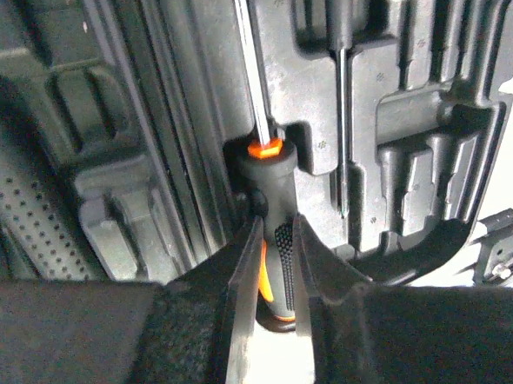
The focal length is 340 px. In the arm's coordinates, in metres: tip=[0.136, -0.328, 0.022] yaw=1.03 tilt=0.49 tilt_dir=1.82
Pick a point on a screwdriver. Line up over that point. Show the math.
Screwdriver: at (267, 162)
Going straight down, the gripper lands at: (271, 222)
Error right in the image ≈ -0.006 m
Error up in the image ≈ 0.036 m
Image right, in the arm's axes = (cos(yaw), sin(yaw)) = (cos(1.03), sin(1.03)) = (0.515, 0.857)
Image up, in the arm's axes = (-sin(yaw), cos(yaw)) = (-0.857, 0.515)
Move = error right × image right + error up × image up = -0.006 × (0.515, 0.857) + 0.036 × (-0.857, 0.515) = (-0.034, 0.013) m
Target = tip + move = (0.136, -0.328) + (-0.034, 0.013) = (0.102, -0.315) m
Length of the move = √((-0.034)² + 0.013²) = 0.036 m
Lined up before the move (within 0.02 m)? 0.036 ≥ 0.02, so no
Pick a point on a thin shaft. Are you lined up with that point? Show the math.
Thin shaft: at (254, 76)
Going straight down, the gripper lands at: (271, 222)
Error right in the image ≈ -0.008 m
Error up in the image ≈ 0.066 m
Image right, in the arm's axes = (cos(yaw), sin(yaw)) = (cos(1.03), sin(1.03)) = (0.515, 0.857)
Image up, in the arm's axes = (-sin(yaw), cos(yaw)) = (-0.857, 0.515)
Move = error right × image right + error up × image up = -0.008 × (0.515, 0.857) + 0.066 × (-0.857, 0.515) = (-0.061, 0.027) m
Target = tip + move = (0.136, -0.328) + (-0.061, 0.027) = (0.075, -0.301) m
Length of the move = √((-0.061)² + 0.027²) = 0.067 m
Lined up (within 0.02 m)? 0.067 ≥ 0.02, so no
